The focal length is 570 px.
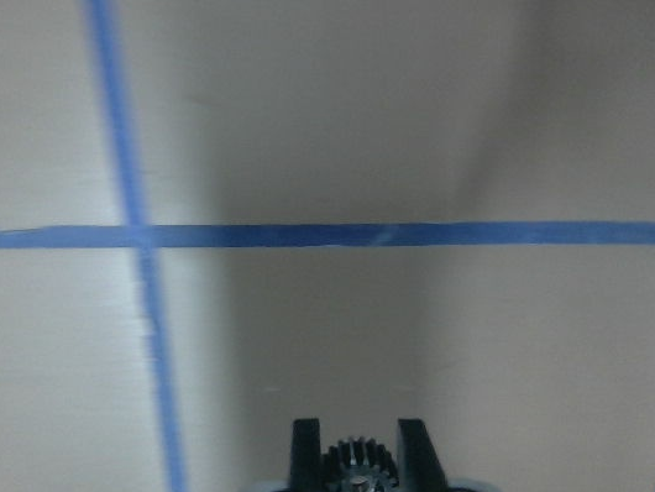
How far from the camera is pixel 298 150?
23.4 centimetres

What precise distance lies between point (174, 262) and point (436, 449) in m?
0.152

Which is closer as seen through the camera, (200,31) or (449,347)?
(200,31)

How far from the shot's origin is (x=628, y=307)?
0.835ft

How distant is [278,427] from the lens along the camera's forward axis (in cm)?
27.3

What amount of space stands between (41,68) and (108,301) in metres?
0.100

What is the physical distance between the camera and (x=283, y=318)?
256 mm

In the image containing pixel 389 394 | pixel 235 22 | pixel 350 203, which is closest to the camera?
pixel 235 22

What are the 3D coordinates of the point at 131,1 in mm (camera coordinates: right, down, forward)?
(-74, -93, 216)

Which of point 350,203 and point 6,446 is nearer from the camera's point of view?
point 350,203

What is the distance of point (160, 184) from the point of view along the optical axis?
0.780 feet

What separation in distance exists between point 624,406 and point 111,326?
0.239 metres

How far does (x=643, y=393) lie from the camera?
0.267 meters

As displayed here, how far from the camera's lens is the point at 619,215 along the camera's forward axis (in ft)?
0.794

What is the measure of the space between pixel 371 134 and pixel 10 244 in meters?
0.162

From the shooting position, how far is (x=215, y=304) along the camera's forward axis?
25.4 cm

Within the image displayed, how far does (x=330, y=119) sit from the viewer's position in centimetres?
23.0

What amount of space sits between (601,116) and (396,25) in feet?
0.293

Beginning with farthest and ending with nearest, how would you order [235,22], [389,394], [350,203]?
1. [389,394]
2. [350,203]
3. [235,22]

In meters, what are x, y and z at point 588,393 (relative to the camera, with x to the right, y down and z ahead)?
(0.121, 0.068, 0.267)

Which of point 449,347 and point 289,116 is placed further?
point 449,347

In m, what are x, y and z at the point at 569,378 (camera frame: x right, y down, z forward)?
(0.111, 0.061, 0.265)

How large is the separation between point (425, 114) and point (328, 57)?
4.5 centimetres
